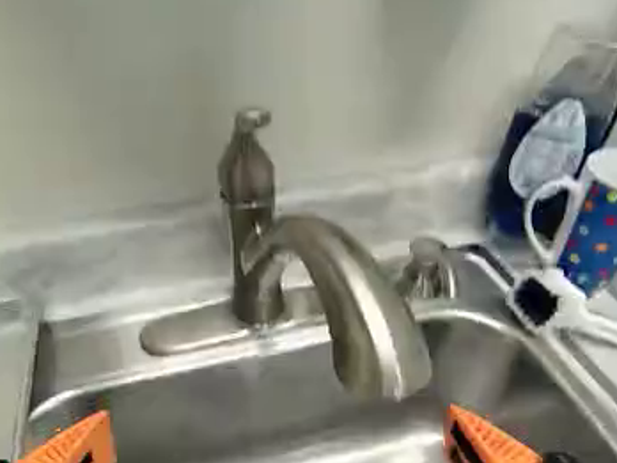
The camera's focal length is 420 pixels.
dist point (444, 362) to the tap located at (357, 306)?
roughly 34.5cm

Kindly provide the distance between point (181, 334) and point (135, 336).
Somewhere around 5.3cm.

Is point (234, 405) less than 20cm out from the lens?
No

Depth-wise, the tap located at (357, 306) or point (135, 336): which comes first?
The tap located at (357, 306).

